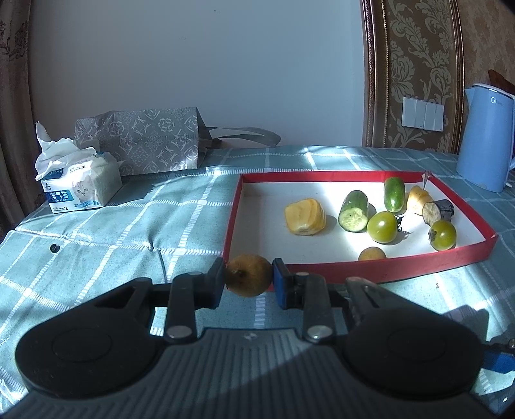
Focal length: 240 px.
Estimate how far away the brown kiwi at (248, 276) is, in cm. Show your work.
Actual span ≈ 2.6 cm
Opposite edges: (248, 254), (248, 297)
Apparent span = 297 − 254 = 43 px
Distance = focal length × actual span / apparent span = 240 × 2.6 / 43 = 14.5 cm
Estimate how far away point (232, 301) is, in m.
0.187
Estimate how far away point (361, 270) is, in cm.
17.2
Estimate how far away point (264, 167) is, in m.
0.444
